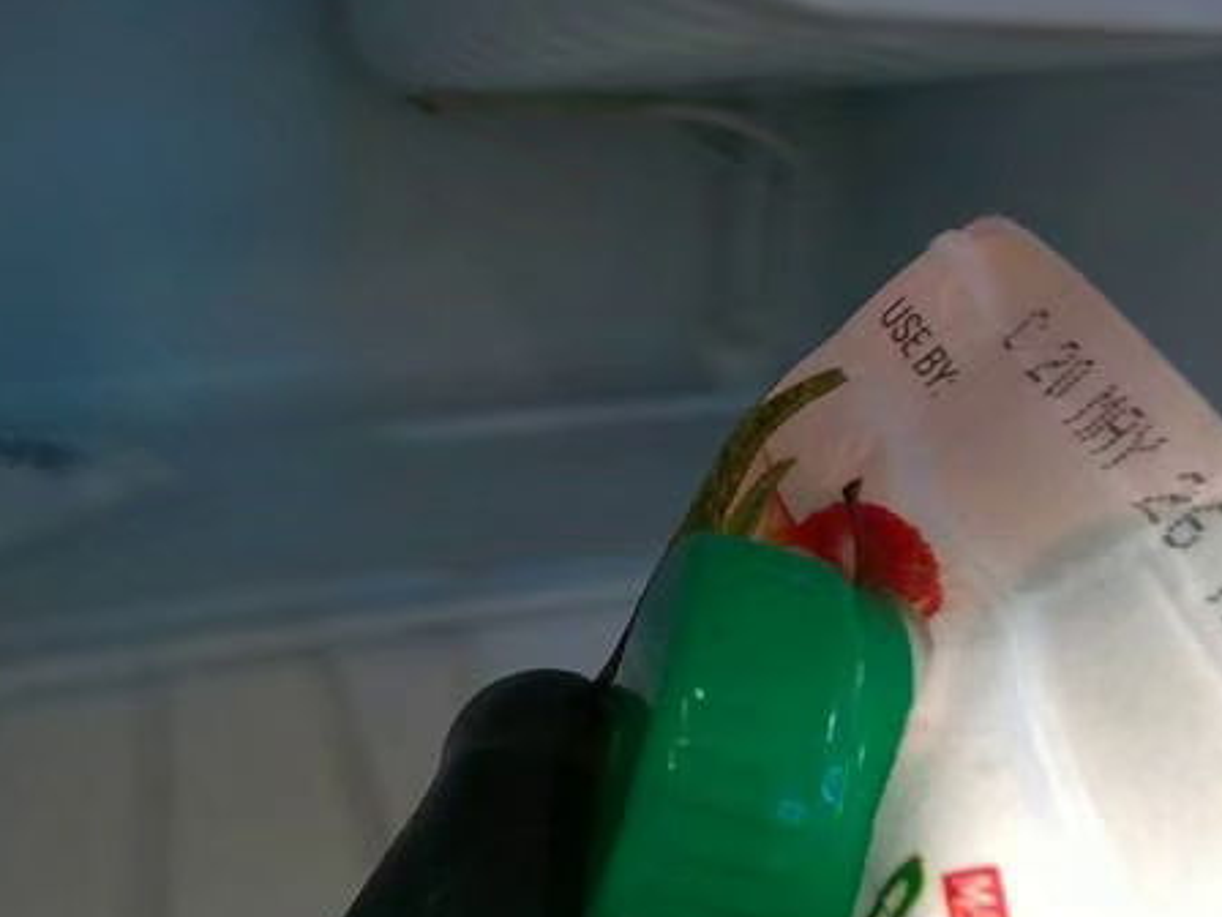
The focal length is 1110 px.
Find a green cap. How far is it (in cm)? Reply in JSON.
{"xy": [765, 675], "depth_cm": 6.1}
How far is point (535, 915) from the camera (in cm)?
6.1
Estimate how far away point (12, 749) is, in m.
0.197
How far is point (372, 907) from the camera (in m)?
0.064
